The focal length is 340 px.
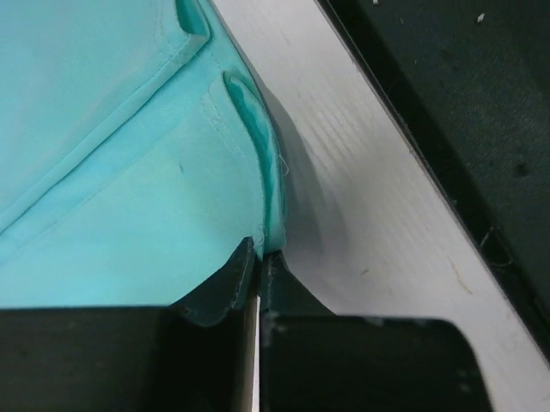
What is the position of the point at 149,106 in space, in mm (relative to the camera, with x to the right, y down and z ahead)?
(-59, -50, 161)

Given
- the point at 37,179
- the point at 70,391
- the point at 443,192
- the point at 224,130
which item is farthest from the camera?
the point at 37,179

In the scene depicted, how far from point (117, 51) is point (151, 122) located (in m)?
0.038

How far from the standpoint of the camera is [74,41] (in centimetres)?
17.2

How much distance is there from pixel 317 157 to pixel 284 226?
35 mm

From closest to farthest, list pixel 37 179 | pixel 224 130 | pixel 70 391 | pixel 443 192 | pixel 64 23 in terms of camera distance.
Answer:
pixel 70 391, pixel 443 192, pixel 224 130, pixel 64 23, pixel 37 179

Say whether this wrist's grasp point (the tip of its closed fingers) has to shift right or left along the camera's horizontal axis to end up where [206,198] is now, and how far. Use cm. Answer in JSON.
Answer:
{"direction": "left", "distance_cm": 2.7}

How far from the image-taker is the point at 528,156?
11.1cm

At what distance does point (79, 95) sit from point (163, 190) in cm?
7.1

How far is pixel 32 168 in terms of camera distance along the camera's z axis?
209 millimetres

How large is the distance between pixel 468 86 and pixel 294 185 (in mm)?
74

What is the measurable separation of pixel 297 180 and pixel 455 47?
7.4cm

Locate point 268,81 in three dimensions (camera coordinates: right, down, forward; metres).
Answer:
(-0.002, -0.053, 0.140)

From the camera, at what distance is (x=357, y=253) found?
0.476 feet

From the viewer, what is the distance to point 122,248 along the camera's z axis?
19.5 cm

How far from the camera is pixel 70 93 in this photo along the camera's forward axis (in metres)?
0.181

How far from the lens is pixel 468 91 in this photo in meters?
0.113

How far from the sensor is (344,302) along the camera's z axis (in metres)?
0.153

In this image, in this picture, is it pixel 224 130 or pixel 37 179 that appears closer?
pixel 224 130

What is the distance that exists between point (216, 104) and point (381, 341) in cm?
13.4

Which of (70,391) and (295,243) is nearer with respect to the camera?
(70,391)

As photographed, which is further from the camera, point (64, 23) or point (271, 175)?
point (64, 23)

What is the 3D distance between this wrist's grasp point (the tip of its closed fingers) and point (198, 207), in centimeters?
3.9

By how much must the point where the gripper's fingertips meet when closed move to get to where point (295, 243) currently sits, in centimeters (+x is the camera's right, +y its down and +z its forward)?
(1.5, -0.2, 0.6)

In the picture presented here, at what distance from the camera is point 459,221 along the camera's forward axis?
0.126 m

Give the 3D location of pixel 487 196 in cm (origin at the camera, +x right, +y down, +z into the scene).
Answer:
(7.6, -0.5, 11.9)

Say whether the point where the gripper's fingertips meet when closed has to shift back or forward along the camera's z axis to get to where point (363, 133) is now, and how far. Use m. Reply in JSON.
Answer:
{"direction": "back", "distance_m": 0.018}
